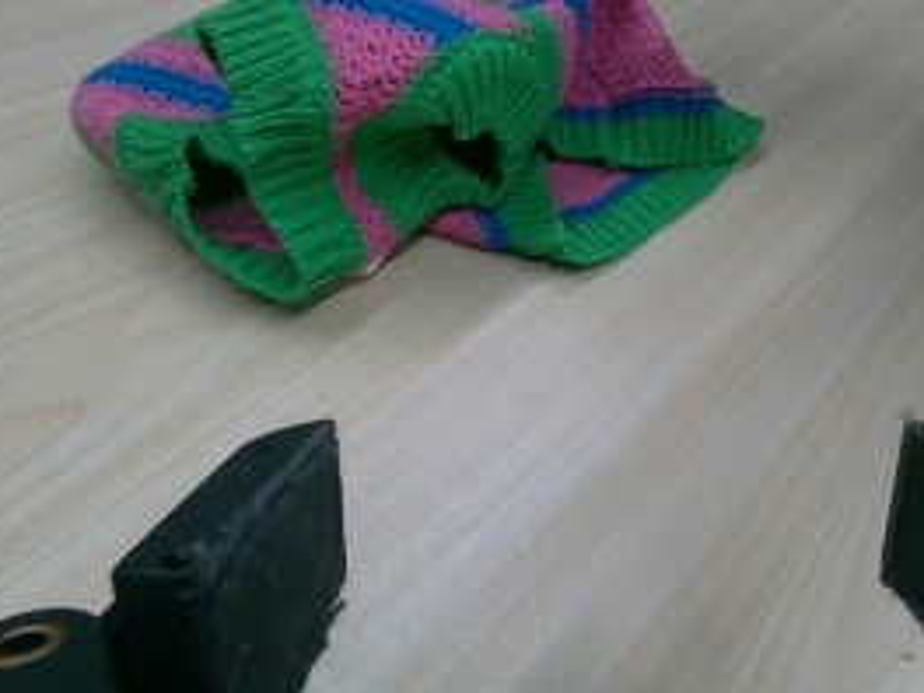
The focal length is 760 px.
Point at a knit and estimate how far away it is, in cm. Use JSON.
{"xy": [320, 127], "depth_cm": 17.8}
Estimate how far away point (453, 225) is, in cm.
22.2
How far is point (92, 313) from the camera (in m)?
0.193
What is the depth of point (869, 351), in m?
0.214
